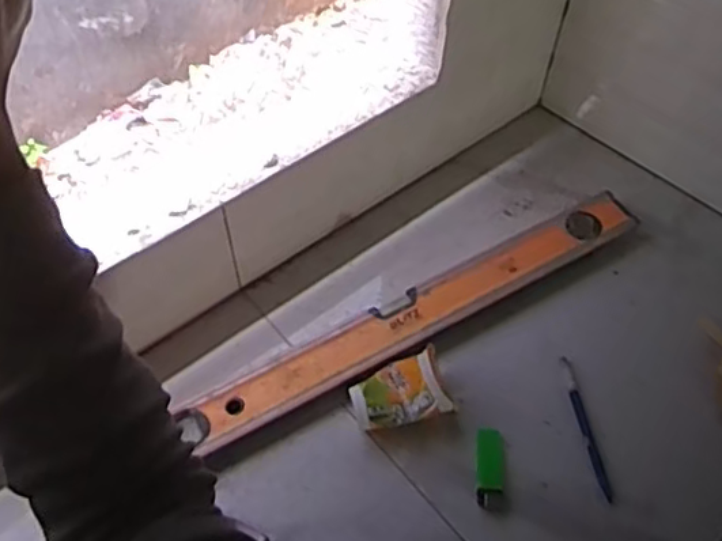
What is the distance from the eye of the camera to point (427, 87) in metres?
0.809

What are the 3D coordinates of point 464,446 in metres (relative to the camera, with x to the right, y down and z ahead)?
(0.099, 0.168, 0.724)

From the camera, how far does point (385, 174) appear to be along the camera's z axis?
0.877m

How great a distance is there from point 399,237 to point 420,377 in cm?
20.1

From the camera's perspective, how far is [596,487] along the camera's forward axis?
70.5 cm

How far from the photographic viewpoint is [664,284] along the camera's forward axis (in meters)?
0.824

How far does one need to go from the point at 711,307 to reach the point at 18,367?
70.0 cm

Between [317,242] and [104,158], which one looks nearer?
[317,242]

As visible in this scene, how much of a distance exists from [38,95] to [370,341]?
169.1 cm

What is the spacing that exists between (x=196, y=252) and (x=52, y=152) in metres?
1.649

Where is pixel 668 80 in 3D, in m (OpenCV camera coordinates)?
(0.350, -0.216, 0.859)

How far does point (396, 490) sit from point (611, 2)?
575 millimetres

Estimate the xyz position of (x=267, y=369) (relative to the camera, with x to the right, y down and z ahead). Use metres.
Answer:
(-0.093, 0.098, 0.760)

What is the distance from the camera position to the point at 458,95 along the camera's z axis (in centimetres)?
87.7

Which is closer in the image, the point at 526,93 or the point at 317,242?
the point at 317,242

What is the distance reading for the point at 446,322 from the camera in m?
0.779

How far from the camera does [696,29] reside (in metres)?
0.803

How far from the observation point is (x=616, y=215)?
2.816 feet

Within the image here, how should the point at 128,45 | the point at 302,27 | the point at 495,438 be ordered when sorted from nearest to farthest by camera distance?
the point at 495,438 → the point at 128,45 → the point at 302,27

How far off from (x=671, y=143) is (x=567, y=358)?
305 millimetres

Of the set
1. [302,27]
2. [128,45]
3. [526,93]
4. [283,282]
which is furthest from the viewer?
[302,27]

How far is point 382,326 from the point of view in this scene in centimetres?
78.3

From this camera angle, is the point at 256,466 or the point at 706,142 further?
the point at 706,142
